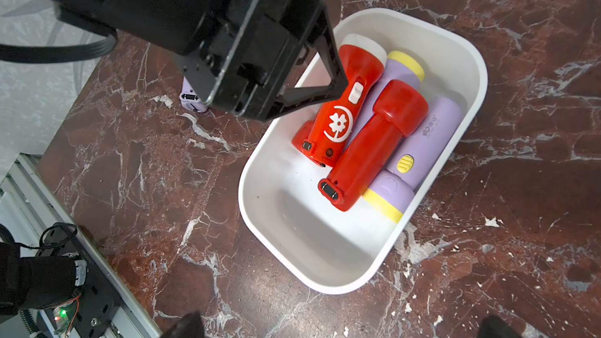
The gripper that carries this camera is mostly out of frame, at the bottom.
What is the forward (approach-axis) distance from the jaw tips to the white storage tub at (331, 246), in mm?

175

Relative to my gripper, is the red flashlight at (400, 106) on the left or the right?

right

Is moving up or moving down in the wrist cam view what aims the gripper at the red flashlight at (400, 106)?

up

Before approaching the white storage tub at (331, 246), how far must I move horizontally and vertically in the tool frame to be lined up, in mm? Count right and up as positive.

[-8, -119]

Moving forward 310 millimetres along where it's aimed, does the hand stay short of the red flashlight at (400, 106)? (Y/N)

N

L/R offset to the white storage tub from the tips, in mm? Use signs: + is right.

-8

